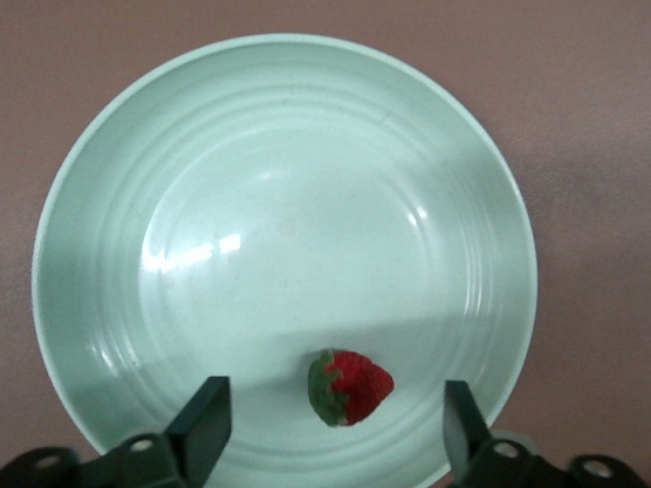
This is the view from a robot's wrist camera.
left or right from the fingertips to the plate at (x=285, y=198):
Left
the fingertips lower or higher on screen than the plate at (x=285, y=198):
Lower
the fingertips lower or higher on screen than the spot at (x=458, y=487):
Higher
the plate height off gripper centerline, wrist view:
Up: 8 cm
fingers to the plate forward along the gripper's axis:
4 cm
